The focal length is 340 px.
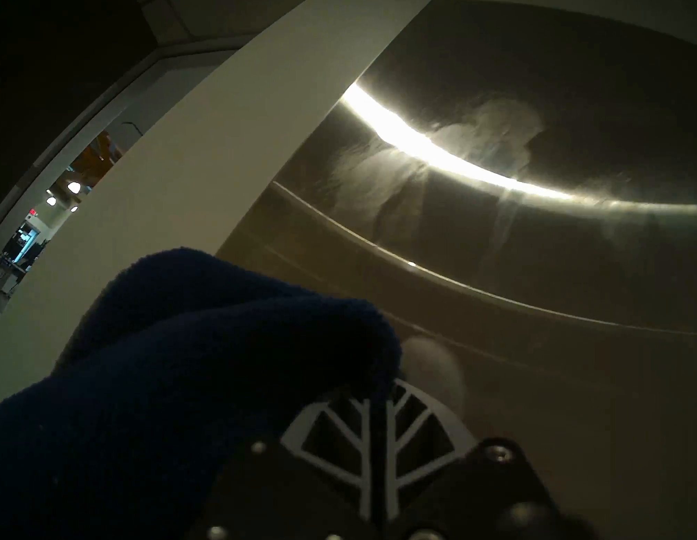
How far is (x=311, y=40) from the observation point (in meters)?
0.442

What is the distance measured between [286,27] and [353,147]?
439mm

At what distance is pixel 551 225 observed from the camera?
0.140m

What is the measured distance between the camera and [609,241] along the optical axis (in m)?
0.129

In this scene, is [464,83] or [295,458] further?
[464,83]

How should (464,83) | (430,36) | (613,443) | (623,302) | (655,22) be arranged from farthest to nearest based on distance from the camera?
(655,22)
(430,36)
(464,83)
(623,302)
(613,443)

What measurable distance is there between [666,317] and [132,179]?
1.461 feet

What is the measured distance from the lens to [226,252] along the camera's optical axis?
0.176 metres

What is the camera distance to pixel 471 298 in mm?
131

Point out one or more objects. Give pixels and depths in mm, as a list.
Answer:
- cloth [170, 405]: 79 mm

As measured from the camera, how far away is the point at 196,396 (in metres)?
0.083

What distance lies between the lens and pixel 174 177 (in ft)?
1.081

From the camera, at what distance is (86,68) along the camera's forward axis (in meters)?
1.281

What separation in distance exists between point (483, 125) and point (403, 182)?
0.208 feet

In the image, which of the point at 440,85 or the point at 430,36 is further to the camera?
the point at 430,36

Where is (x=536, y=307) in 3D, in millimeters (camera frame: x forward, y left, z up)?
(122, -72, -14)

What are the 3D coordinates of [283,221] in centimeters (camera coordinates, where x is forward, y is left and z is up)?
(17.8, 3.4, 2.5)

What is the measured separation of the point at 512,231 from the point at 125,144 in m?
3.982
